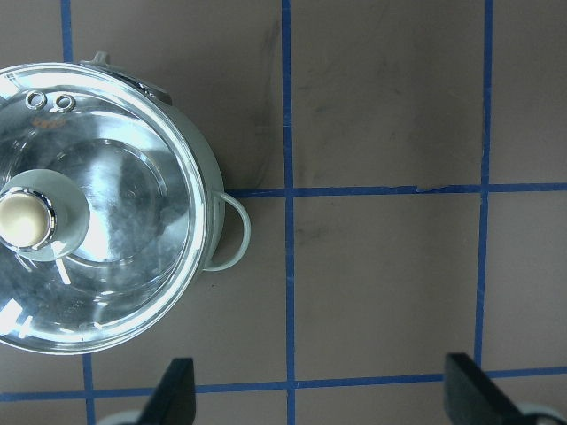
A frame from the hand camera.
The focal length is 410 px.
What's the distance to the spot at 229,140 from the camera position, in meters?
0.470 m

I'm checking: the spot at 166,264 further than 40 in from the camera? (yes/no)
no

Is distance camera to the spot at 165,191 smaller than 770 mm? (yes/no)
yes

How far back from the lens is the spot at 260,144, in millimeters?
473 mm

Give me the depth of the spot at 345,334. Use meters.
0.504 m

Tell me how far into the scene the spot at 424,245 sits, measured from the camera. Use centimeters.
49.8 cm

